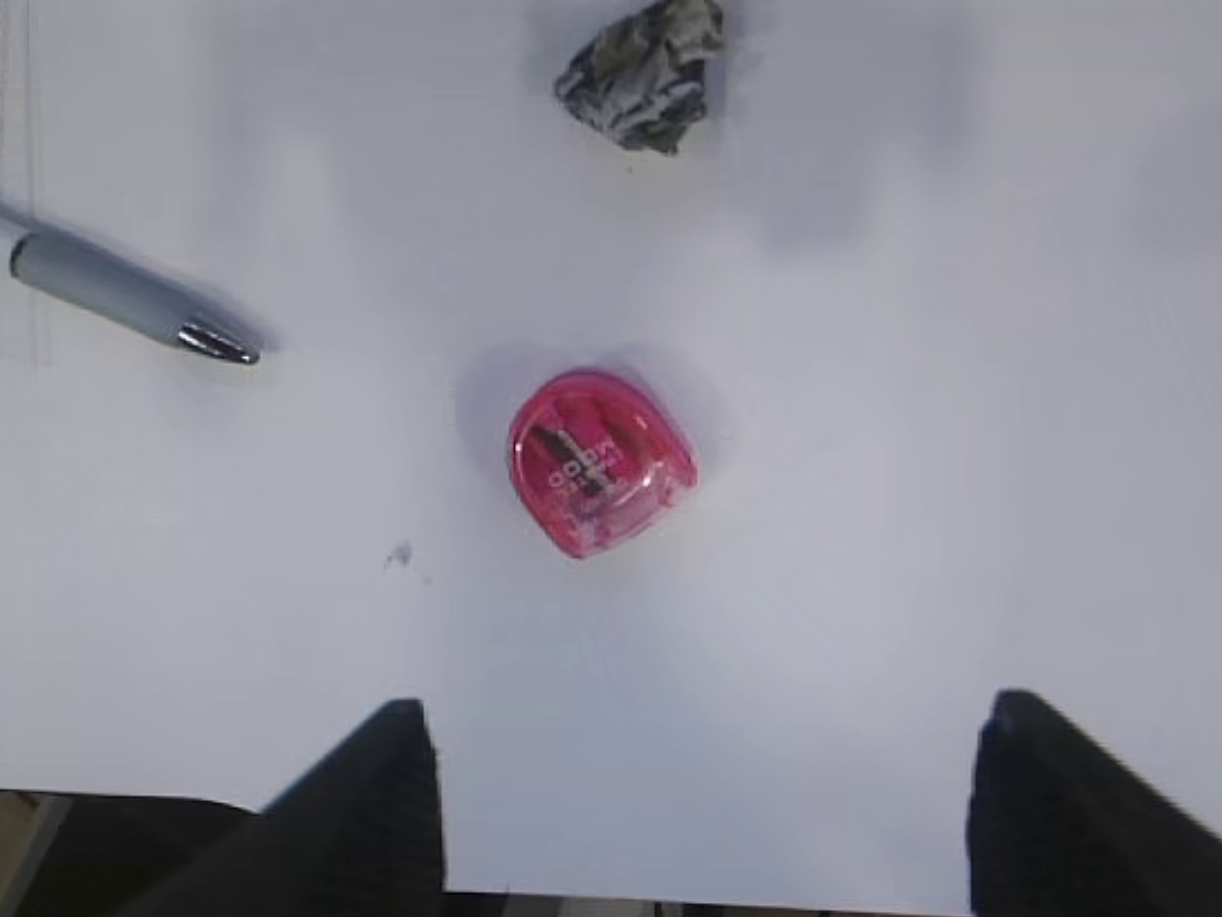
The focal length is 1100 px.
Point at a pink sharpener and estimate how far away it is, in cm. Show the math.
Location: (602, 465)
Edges: (540, 391), (645, 525)
Span in pixels = √((645 - 540)² + (525 - 391)²) = 170 px
Actual span ≈ 3.9 cm
Depth = focal length × actual span / span in pixels = 1100 × 3.9 / 170 = 25.2 cm
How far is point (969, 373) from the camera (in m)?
0.255
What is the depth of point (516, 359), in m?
0.259
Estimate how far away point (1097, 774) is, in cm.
9.7
